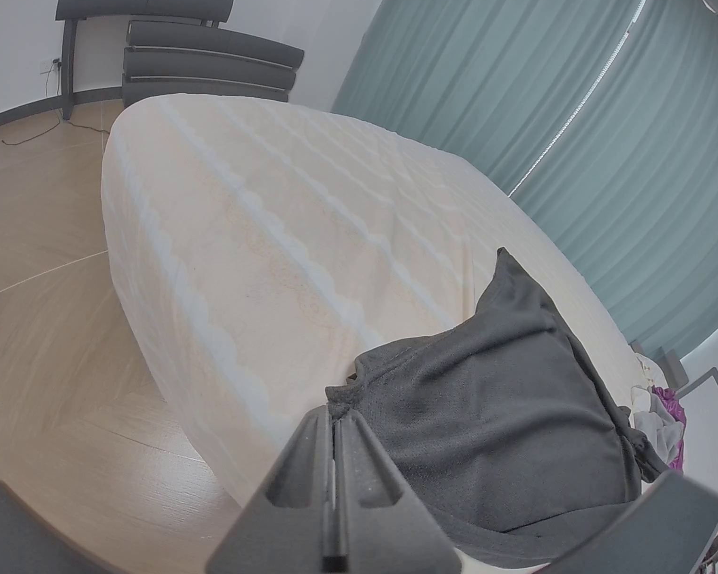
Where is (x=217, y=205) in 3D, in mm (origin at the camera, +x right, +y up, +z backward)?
(-104, 61, -159)

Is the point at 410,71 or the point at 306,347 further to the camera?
the point at 410,71

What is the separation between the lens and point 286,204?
0.190 metres

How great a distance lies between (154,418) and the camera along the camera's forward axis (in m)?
0.333

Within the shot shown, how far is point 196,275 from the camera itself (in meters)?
0.127

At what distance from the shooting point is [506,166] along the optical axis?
1318mm

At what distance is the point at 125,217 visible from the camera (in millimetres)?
169

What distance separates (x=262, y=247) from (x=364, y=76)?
2230 millimetres

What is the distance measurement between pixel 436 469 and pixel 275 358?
0.109m

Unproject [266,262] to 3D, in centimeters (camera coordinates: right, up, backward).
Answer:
(-5.9, 1.6, -14.8)

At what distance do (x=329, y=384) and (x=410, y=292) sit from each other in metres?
0.102

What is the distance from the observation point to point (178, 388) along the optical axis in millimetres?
157

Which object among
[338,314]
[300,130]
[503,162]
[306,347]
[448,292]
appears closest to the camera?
[306,347]

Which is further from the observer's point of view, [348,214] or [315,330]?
[348,214]

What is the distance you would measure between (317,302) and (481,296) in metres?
0.181

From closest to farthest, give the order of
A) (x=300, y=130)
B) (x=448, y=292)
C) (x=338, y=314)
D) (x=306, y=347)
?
1. (x=306, y=347)
2. (x=338, y=314)
3. (x=448, y=292)
4. (x=300, y=130)

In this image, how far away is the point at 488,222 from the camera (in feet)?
1.549

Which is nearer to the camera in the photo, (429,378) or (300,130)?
(429,378)

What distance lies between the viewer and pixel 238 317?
0.123m

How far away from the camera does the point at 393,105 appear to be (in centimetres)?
159.1

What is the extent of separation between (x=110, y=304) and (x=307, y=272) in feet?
1.933

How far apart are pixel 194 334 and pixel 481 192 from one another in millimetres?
804

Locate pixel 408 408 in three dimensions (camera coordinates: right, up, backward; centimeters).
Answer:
(2.9, -6.7, -12.7)
